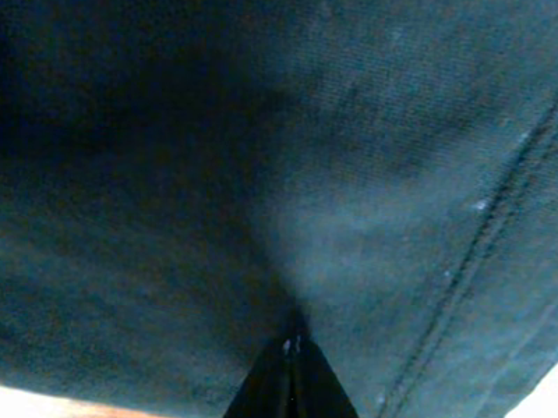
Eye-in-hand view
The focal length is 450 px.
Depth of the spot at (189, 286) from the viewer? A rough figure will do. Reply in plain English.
The spot at (189, 286) sits about 11 cm away.
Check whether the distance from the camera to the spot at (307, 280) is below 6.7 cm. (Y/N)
N.
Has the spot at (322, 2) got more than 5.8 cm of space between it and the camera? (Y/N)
Y.
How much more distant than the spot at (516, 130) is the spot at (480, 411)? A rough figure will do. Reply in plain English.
Roughly 4 cm farther from the camera.
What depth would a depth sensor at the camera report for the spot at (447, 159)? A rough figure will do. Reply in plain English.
Estimated at 9 cm.
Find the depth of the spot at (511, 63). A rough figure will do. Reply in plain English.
The camera is 8 cm from the spot at (511, 63).
